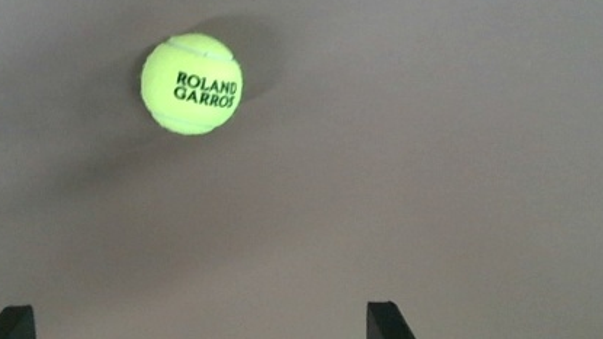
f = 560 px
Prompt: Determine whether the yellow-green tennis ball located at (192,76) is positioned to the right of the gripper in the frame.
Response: no

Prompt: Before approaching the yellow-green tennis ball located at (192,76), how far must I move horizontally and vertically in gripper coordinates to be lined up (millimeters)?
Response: left: 17 / up: 57

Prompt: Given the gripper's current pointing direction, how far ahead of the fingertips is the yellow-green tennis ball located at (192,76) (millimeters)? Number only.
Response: 207

